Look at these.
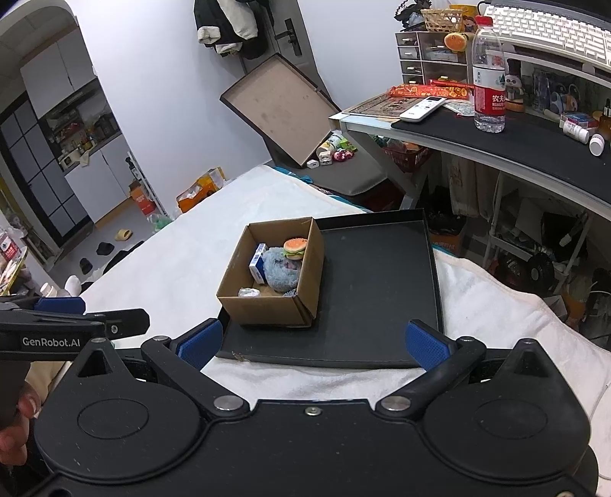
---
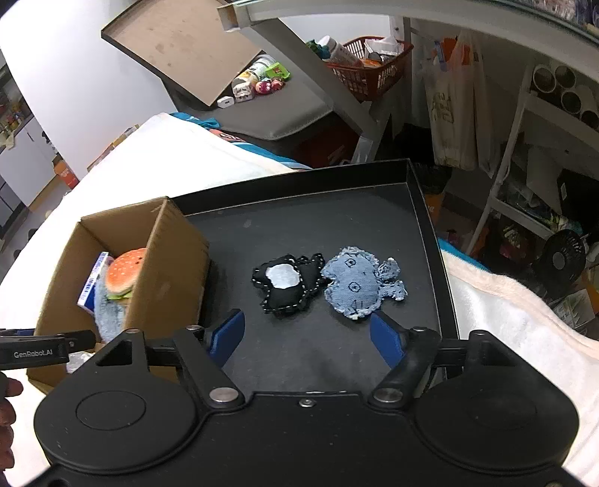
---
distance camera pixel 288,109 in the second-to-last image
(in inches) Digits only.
40.3
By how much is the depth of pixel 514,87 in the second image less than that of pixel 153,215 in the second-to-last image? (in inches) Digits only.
51.3
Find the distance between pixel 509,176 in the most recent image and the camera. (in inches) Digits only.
18.0
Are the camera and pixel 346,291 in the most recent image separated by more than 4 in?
Yes
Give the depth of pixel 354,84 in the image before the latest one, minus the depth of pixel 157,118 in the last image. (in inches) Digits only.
17.5
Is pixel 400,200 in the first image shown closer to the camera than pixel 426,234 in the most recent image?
No
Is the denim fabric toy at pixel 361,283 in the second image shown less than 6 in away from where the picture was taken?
No
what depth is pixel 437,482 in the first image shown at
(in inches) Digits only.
1.3
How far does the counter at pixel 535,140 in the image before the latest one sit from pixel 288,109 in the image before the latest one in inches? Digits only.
35.5
